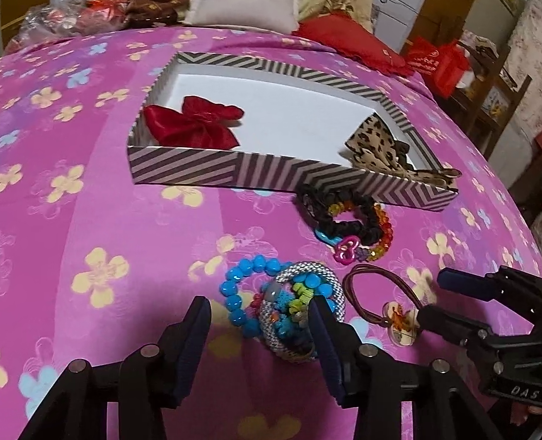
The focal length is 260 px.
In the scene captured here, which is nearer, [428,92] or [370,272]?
[370,272]

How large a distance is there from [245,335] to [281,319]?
0.077 feet

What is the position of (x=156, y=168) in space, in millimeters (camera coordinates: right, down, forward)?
(-80, -37, 164)

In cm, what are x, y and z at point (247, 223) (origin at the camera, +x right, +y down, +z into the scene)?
(-1.6, 0.2, 17.9)

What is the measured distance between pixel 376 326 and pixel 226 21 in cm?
92.6

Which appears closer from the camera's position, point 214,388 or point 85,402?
point 85,402

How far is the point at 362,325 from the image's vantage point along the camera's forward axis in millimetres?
152

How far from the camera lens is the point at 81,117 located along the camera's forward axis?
21.0 cm

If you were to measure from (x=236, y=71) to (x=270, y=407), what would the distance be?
370mm

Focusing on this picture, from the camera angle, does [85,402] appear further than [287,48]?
No

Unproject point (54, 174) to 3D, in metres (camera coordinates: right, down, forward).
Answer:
(-0.188, -0.044, 0.160)

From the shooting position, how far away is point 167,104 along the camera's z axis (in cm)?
24.4

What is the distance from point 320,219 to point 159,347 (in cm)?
13.2

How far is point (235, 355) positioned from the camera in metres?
0.124

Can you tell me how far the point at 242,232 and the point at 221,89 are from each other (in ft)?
0.700

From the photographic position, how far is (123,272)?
0.441 feet

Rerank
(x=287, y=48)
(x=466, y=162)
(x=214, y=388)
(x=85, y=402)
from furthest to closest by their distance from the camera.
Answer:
(x=287, y=48) → (x=466, y=162) → (x=214, y=388) → (x=85, y=402)

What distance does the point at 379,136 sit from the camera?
229 mm

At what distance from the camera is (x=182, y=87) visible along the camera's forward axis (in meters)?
0.273

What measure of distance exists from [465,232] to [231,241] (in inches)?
11.29

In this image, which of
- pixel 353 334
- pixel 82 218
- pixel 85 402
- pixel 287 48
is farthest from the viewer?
pixel 287 48

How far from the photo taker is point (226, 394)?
11.0 centimetres

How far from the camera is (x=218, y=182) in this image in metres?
0.185
